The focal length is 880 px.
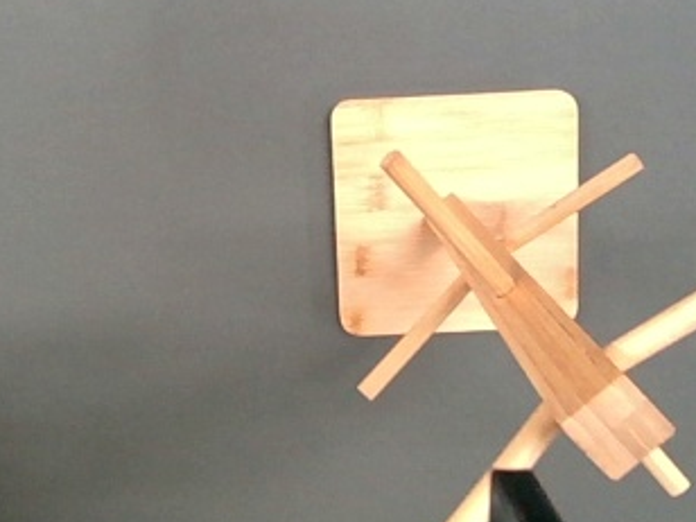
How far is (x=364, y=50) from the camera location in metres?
0.575

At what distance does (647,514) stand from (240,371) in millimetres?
310

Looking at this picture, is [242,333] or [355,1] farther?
[242,333]

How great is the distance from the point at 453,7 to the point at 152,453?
37.5 cm

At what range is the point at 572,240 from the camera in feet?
1.974

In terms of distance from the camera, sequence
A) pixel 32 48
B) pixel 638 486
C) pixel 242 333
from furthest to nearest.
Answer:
pixel 638 486 > pixel 242 333 > pixel 32 48

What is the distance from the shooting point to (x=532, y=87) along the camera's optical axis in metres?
0.586

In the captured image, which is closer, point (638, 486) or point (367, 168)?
point (367, 168)

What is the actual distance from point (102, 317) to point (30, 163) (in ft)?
0.389

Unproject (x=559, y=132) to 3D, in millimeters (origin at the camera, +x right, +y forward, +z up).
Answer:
(138, 585, 86)

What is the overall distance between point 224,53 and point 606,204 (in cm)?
27.7

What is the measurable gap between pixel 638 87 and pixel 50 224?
40.8 centimetres

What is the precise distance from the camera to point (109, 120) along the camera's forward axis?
1.893ft

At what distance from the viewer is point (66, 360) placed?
61.4cm

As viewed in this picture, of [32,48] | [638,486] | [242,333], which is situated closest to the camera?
[32,48]

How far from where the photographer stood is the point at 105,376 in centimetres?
61.8

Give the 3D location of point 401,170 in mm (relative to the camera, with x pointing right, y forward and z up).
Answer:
(20, 335, 35)

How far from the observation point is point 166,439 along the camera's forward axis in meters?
0.632

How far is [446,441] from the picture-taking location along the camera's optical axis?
2.106 feet

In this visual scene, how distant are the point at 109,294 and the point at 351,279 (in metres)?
0.169

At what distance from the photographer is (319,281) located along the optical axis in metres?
0.610

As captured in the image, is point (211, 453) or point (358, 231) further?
point (211, 453)

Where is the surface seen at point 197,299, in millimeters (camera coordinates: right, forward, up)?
(-106, 609, -26)
